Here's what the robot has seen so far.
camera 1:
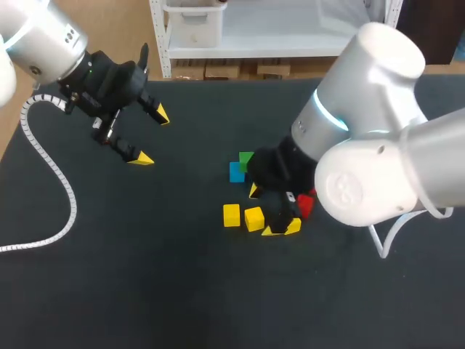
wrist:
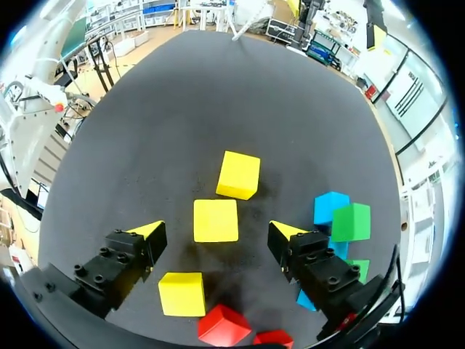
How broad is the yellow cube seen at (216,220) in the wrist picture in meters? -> ~0.030m
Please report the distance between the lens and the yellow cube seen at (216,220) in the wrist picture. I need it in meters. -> ~0.100m
